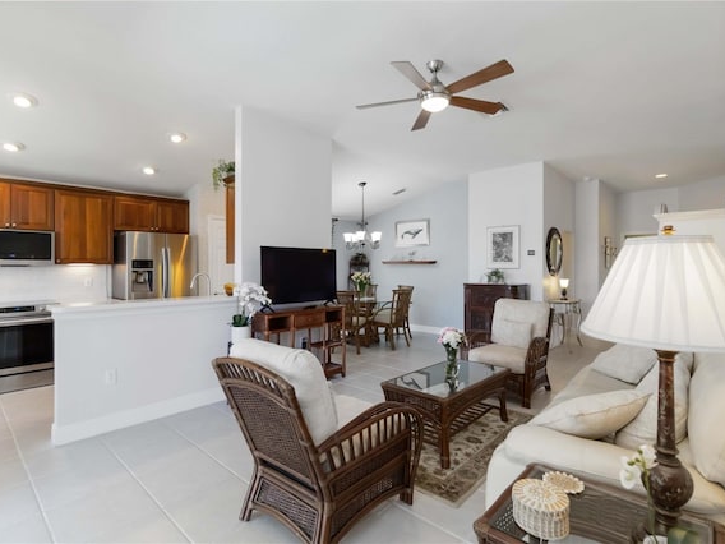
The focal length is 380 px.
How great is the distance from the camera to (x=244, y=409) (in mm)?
1858

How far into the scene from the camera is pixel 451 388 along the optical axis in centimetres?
280

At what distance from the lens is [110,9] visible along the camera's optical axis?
8.09 feet

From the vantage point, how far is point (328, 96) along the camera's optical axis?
371 centimetres

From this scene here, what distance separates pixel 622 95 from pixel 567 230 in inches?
144

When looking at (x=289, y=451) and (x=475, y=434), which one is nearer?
(x=289, y=451)

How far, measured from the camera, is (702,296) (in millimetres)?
1018

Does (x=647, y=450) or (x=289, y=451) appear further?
(x=289, y=451)

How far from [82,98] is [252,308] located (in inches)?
95.8

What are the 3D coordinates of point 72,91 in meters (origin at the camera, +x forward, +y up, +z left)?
(3.30, 1.58, 2.53)

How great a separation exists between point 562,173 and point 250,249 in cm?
543

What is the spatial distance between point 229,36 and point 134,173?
3.02m

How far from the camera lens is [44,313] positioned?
168 inches

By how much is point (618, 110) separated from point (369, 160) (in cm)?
314

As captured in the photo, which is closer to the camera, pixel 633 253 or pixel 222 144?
pixel 633 253

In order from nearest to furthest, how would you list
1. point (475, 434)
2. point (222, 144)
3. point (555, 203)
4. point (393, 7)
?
point (393, 7), point (475, 434), point (222, 144), point (555, 203)

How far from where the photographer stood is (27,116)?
11.8ft

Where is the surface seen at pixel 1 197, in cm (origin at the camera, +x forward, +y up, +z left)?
(425, 84, 405)

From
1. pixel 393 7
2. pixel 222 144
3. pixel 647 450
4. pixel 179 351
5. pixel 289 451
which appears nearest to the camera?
pixel 647 450

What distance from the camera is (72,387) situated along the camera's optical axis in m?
2.95

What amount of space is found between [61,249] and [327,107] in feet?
12.1

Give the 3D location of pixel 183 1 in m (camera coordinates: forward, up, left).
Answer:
(2.43, 1.73, 1.15)

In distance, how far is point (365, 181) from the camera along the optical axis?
678 cm
